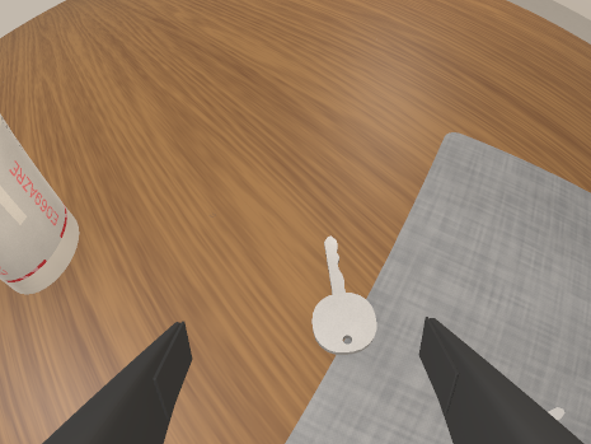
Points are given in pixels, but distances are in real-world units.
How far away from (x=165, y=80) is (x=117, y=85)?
0.178ft

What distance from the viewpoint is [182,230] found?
19.3cm

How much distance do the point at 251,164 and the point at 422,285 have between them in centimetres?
12.2

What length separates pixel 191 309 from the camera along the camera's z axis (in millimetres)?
164

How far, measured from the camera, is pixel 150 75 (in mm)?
306

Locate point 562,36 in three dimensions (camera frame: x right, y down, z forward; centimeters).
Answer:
(35.2, -25.9, 35.5)

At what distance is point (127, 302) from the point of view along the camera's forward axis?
169 mm

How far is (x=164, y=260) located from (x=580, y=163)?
0.935 feet

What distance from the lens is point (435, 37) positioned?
322 millimetres

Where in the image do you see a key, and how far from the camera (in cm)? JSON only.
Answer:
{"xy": [342, 313], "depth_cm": 15.3}

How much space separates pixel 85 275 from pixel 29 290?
40 mm

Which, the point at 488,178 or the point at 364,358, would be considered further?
the point at 488,178

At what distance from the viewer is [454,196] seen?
0.193 m

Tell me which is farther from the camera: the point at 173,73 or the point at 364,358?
the point at 173,73

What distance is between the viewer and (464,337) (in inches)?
5.68

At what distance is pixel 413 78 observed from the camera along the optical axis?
272 millimetres

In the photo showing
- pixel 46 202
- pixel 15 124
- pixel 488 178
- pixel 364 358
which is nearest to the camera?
pixel 364 358

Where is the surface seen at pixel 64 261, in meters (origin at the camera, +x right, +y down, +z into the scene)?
(-0.134, 0.020, 0.181)
